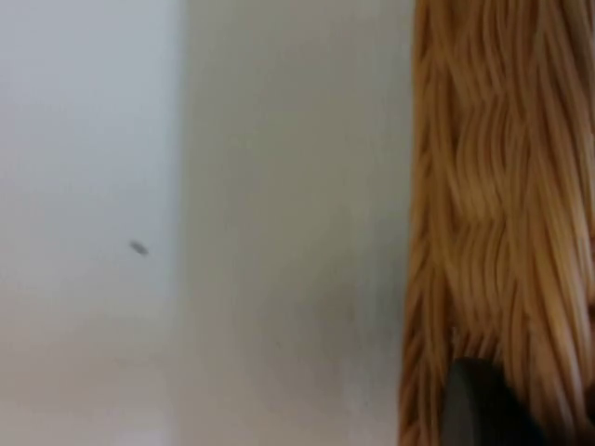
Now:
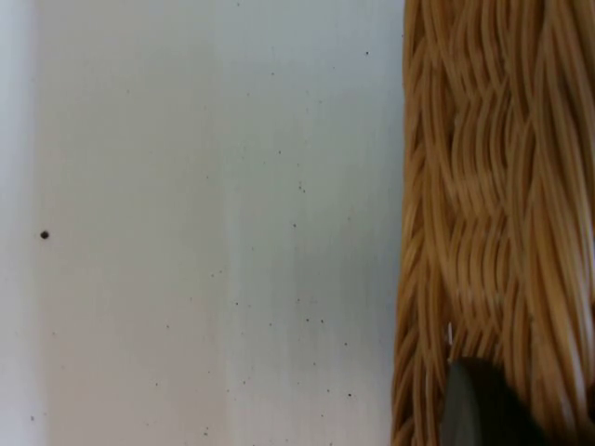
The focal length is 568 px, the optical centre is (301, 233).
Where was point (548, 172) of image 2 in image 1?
moved
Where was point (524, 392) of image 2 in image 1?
on the gripper
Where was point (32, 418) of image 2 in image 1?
out of view
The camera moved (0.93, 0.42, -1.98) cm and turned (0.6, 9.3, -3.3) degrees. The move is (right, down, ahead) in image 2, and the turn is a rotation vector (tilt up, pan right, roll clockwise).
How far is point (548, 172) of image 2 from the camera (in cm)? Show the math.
Same point in image 1: it moved, so can't triangulate
Depth ~ 10.4 cm
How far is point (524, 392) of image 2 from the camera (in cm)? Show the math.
Same point in image 1: it moves with the camera, so can't triangulate
Depth ~ 10.7 cm
